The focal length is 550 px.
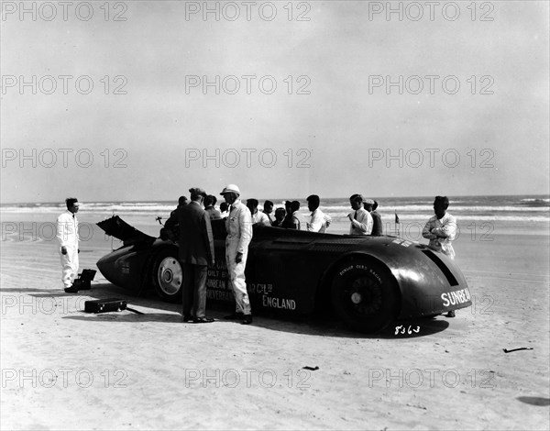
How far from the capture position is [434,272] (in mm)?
6961

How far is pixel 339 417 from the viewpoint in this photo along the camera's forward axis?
13.9ft

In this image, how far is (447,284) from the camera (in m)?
6.96

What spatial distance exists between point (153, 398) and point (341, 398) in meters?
1.57

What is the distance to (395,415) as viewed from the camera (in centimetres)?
430

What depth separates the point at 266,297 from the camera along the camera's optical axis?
7730 millimetres

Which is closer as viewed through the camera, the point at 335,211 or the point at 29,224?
the point at 29,224

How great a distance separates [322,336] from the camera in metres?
6.81

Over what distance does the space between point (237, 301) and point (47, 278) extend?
5969 millimetres

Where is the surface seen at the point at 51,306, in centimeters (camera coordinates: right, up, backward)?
(-349, -142, -860)

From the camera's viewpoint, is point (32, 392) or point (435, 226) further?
point (435, 226)

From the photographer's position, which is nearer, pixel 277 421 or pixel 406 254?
pixel 277 421

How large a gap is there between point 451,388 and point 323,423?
148 cm

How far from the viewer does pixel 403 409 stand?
4.44 metres

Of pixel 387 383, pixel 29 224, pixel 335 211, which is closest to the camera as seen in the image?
pixel 387 383

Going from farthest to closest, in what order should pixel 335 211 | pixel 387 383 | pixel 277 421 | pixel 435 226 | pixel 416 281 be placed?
1. pixel 335 211
2. pixel 435 226
3. pixel 416 281
4. pixel 387 383
5. pixel 277 421

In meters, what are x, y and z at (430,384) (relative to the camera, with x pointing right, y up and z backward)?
(1.42, -1.55, -5.05)

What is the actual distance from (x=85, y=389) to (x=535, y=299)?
7585 millimetres

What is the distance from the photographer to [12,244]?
19984 millimetres

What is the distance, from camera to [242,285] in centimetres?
763

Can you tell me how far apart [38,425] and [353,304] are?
403 centimetres

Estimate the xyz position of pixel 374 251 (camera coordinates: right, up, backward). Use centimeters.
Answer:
(125, -45, -691)

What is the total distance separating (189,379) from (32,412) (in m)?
1.36
